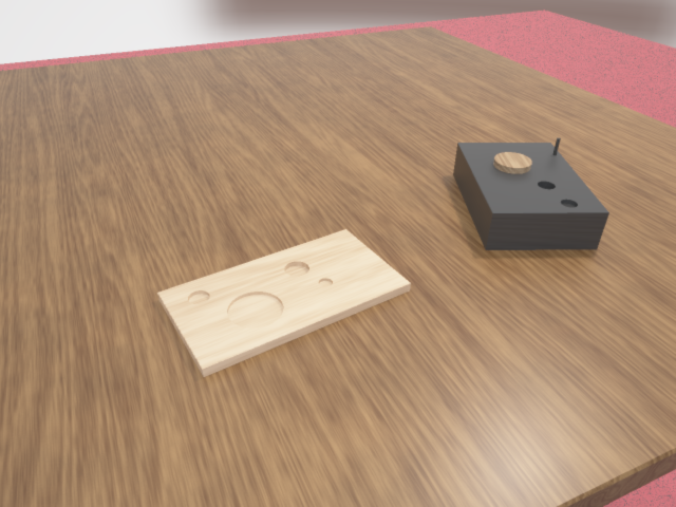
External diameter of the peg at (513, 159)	3.9 cm
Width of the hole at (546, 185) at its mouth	1.8 cm
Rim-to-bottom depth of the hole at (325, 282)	0.3 cm
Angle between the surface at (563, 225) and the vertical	0°
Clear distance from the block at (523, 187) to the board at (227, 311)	10.2 cm
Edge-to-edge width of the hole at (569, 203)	1.6 cm
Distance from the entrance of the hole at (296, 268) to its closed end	0.5 cm
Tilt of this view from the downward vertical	55°
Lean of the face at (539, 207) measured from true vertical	89°
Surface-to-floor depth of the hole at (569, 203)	0.5 cm
